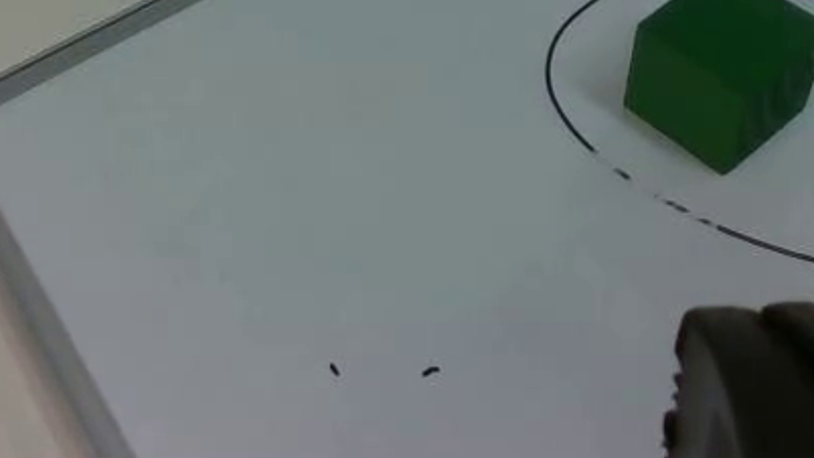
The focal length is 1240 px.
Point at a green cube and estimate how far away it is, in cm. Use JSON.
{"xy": [725, 59], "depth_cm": 45.3}
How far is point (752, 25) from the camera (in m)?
0.461
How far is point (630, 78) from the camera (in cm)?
48.9
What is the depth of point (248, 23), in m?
0.568
